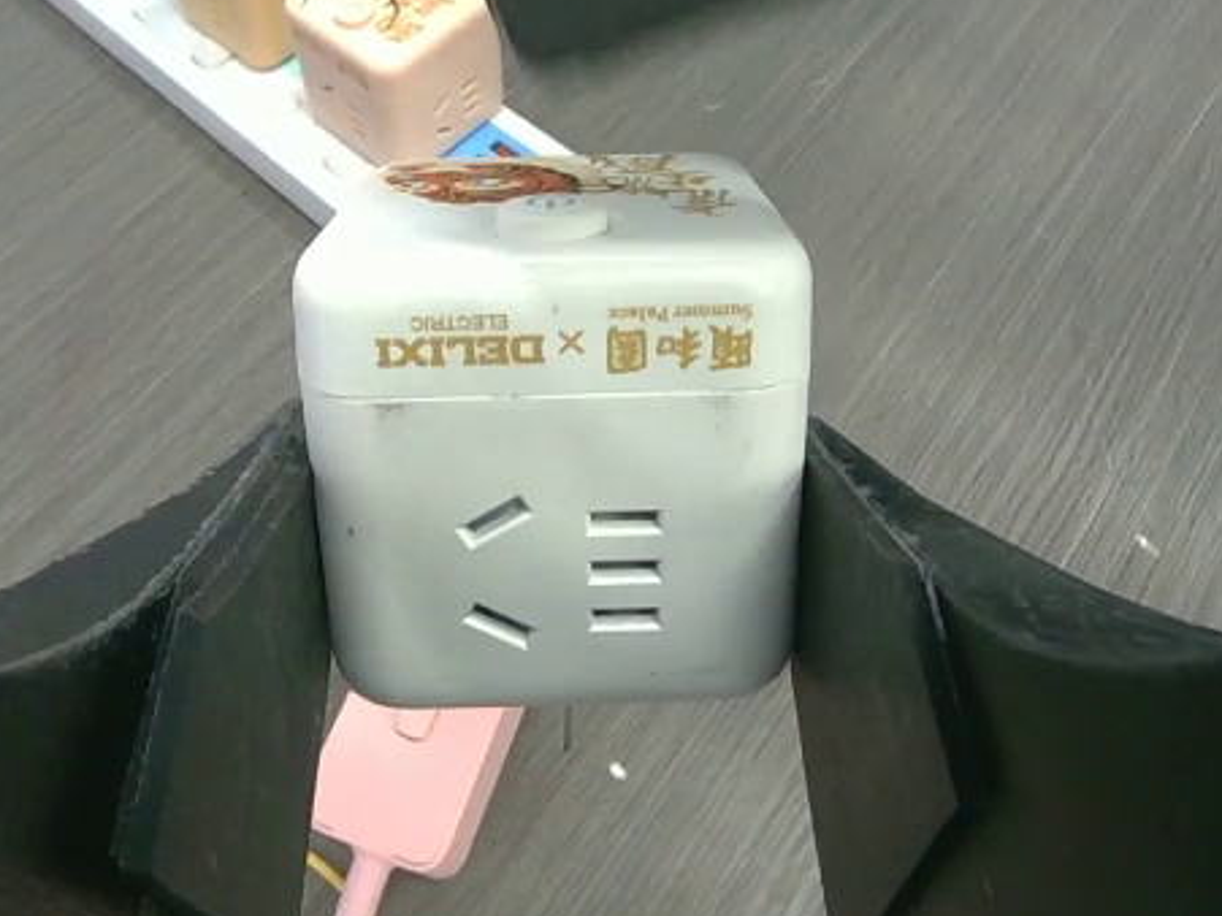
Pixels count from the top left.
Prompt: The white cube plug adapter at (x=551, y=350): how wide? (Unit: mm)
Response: around 54 mm

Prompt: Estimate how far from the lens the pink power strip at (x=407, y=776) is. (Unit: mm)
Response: around 279 mm

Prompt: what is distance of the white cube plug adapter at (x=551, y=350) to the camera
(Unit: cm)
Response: around 11.0 cm

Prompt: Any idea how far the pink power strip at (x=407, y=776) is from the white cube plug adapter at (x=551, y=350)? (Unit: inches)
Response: around 8.3 in

